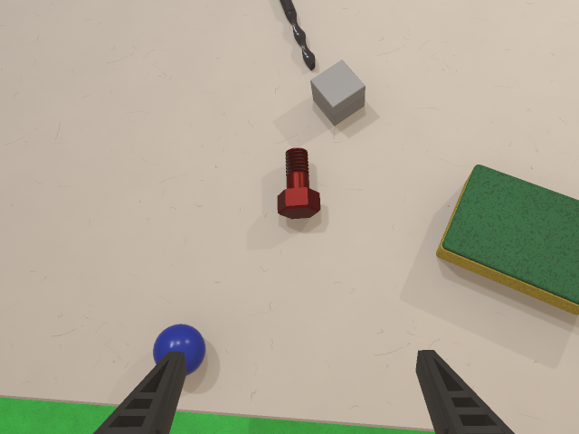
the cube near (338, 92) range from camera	40 centimeters
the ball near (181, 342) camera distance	35 centimeters
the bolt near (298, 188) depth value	38 centimeters
